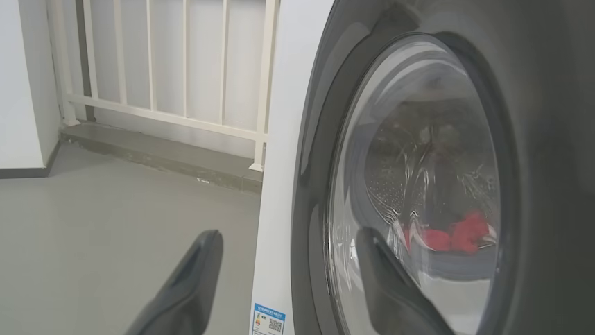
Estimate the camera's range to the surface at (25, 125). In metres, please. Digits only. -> 1.37
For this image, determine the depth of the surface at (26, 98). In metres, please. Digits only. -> 1.35
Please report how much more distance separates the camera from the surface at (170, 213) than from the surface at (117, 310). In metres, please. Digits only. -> 0.52
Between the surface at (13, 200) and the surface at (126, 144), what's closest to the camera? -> surface at (13, 200)
